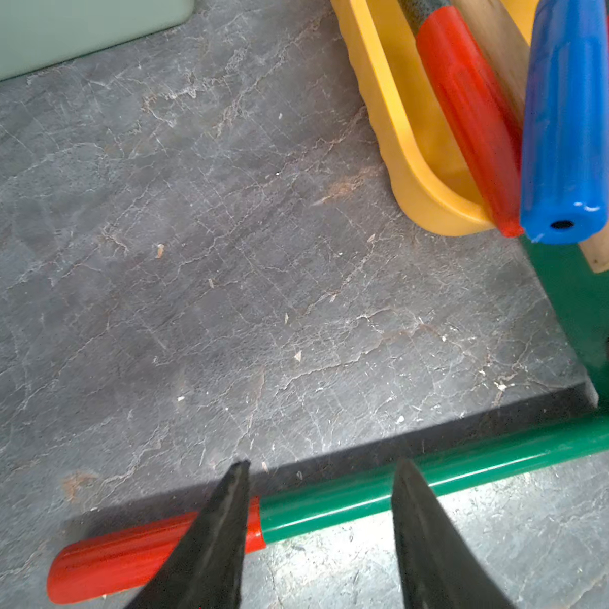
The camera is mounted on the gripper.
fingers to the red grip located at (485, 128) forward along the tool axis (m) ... 0.104
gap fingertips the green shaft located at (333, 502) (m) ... 0.105
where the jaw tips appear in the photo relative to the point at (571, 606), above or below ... above
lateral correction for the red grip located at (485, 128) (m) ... 0.074 right
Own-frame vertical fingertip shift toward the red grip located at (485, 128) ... up
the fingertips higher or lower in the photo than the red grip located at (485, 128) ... lower
